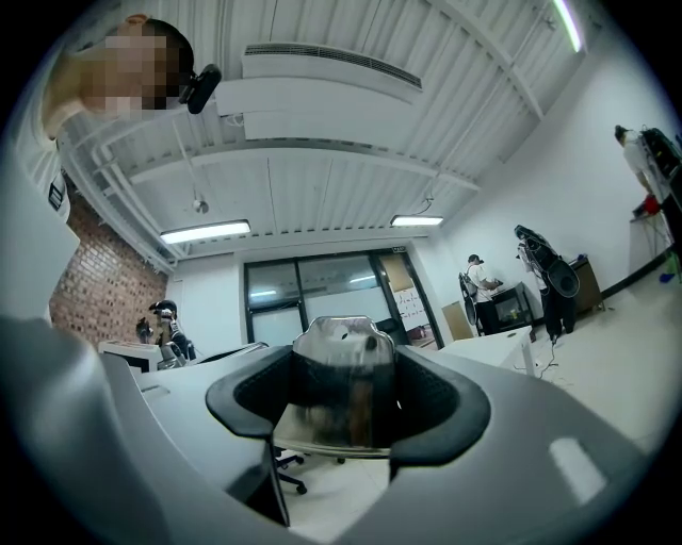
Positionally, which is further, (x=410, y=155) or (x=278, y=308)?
(x=278, y=308)

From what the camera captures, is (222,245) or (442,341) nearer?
(222,245)

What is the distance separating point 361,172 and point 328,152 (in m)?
0.70

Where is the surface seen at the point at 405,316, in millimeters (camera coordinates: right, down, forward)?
(1257, 953, 3027)

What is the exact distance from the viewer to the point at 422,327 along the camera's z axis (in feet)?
9.87

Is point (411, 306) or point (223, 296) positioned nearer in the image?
point (223, 296)

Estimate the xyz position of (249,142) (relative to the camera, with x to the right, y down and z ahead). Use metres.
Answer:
(-0.937, -1.287, 1.234)

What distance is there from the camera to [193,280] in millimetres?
2109

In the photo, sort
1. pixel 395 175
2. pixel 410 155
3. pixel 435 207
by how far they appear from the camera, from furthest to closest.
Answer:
pixel 435 207 > pixel 395 175 > pixel 410 155

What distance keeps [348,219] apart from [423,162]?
1544 mm

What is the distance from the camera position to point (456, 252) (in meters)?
3.19

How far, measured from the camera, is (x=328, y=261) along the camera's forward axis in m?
3.23

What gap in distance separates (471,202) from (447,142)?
1589 mm

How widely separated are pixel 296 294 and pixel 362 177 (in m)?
2.17

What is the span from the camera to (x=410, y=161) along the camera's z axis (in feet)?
5.94

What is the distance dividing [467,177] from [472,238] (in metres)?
1.25

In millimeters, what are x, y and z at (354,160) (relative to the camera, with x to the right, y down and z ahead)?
(127, -1197, 1560)

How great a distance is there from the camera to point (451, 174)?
6.914 ft

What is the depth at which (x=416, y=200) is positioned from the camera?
108.08 inches

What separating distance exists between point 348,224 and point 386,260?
3.971 feet

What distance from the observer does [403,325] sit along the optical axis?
2936 millimetres

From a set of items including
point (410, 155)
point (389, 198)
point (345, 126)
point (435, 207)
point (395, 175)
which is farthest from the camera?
point (435, 207)

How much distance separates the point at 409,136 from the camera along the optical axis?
61.82 inches
